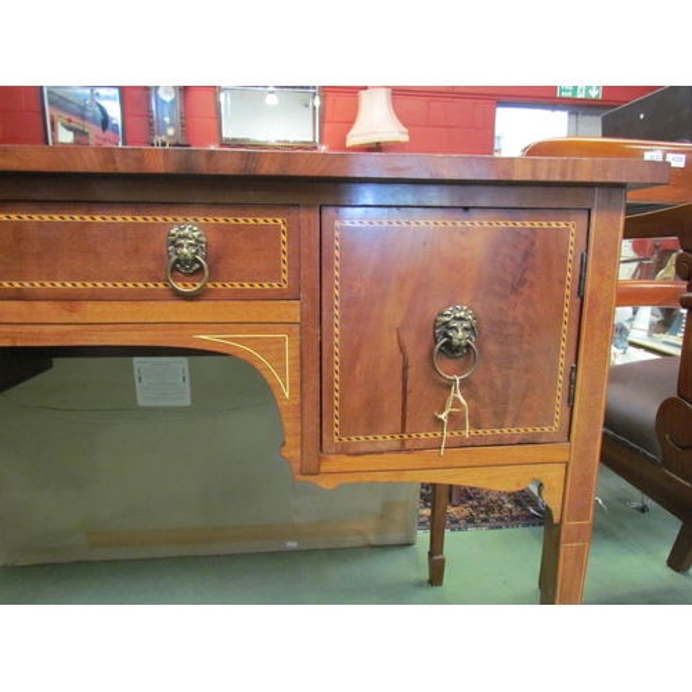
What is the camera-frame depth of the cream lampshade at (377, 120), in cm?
186.9
